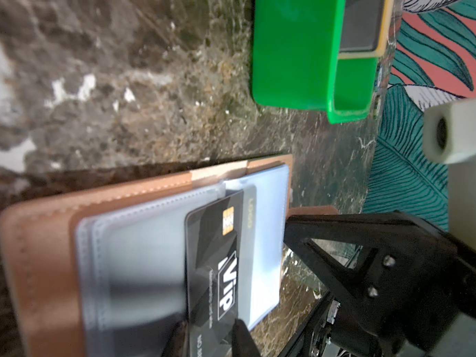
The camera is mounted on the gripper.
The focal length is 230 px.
gripper has to go right for the open card holder near column 45, row 268? True or false? false
How much should the end effector move right or left, up or down, and forward or back to get to the black VIP card near column 216, row 265, in millimetres? A rough figure will do. 5 to the right, then 16 up, then 20 forward
In the image, to point at the open card holder near column 45, row 268, up or down for the end effector? up
Tell me the distance from the viewpoint to the open card holder near column 45, row 268. Use millimetres. A rough figure will do. 55
